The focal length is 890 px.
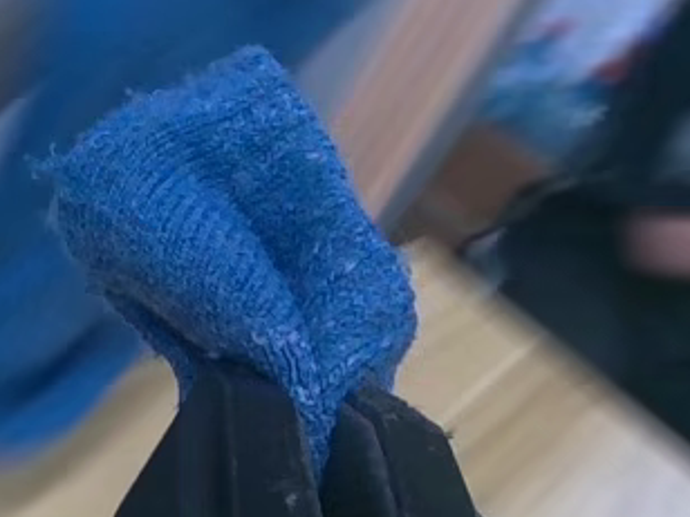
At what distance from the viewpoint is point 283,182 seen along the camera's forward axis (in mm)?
100

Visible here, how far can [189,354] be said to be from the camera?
91 millimetres

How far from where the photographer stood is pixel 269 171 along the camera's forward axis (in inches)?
3.93

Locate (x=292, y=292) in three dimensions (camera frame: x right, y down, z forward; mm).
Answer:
(-6, 4, 94)

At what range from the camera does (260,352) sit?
0.275ft

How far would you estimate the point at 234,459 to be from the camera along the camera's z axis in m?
0.07

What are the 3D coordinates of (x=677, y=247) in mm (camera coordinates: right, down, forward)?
(339, -8, 976)

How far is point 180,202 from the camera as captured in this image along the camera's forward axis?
9.3cm

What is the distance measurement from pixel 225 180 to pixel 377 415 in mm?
32

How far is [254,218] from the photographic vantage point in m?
0.10

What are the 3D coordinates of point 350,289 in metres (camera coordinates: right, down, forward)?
(0.000, 0.003, 0.096)

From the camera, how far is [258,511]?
0.06m

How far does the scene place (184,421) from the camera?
0.07 m
